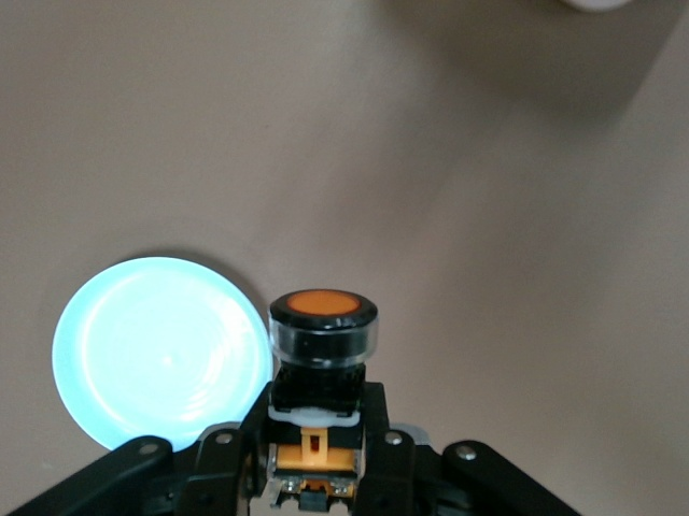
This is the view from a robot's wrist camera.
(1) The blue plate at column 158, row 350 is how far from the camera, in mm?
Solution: 368 mm
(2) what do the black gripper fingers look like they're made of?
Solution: they look like black plastic with metal screws in them.
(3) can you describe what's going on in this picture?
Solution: a black gripper is reaching up from the bottom edge and holding what looks like a push button with an orange top. behind it on the left is a bright, round, pale blue disc that seems to be glowing. the background is a plain greyish-beige surface with soft shadows toward the upper right.
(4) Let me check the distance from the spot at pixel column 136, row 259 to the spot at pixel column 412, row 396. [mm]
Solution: 271 mm
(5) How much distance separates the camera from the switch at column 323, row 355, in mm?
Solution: 123 mm
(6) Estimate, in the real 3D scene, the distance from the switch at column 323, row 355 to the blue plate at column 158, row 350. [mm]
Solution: 297 mm
